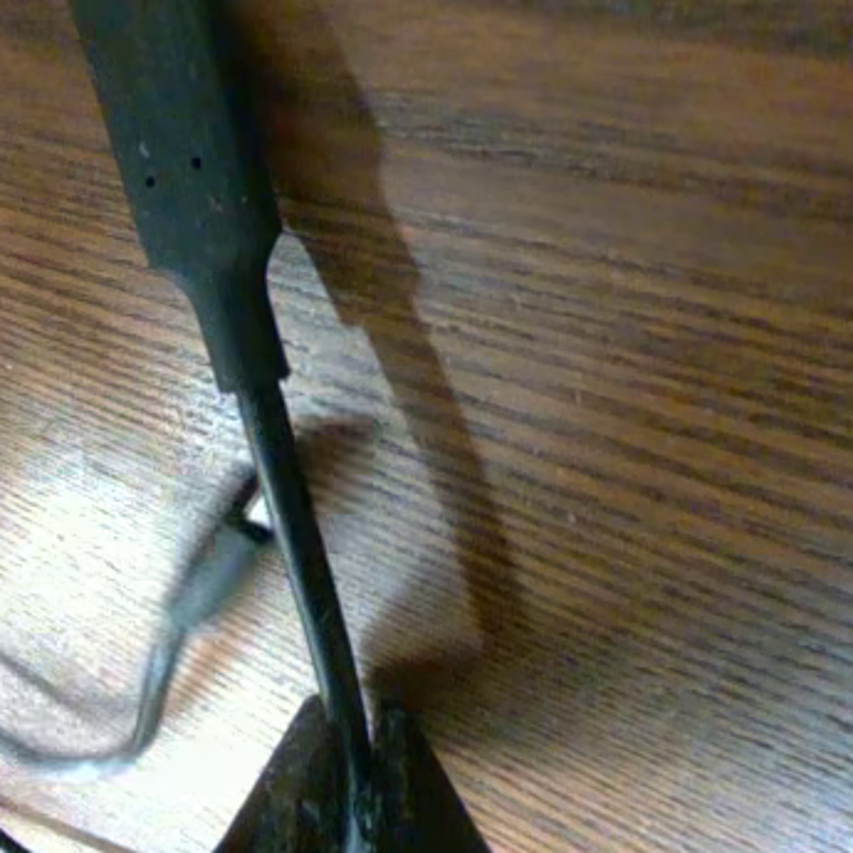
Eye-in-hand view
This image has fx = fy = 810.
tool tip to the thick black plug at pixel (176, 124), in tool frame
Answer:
The fingertips need to go 1.5 centimeters to the left, 6.8 centimeters up and 0.3 centimeters back.
